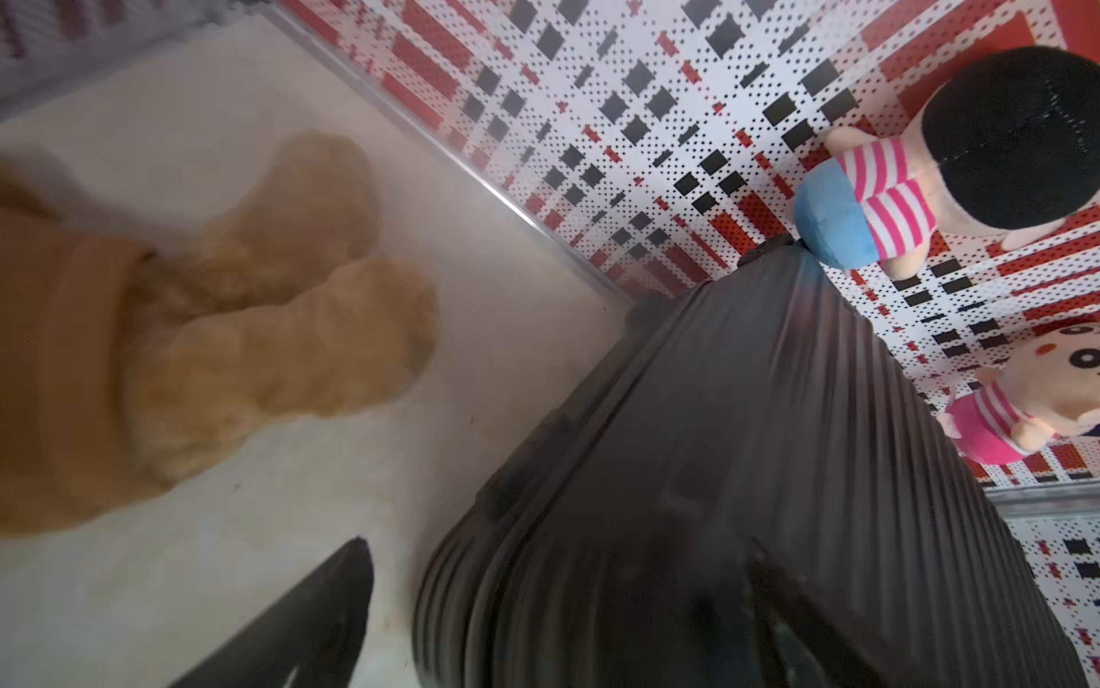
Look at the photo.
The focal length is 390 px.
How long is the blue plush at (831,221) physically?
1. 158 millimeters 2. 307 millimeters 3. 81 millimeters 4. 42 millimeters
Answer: 3. 81 millimeters
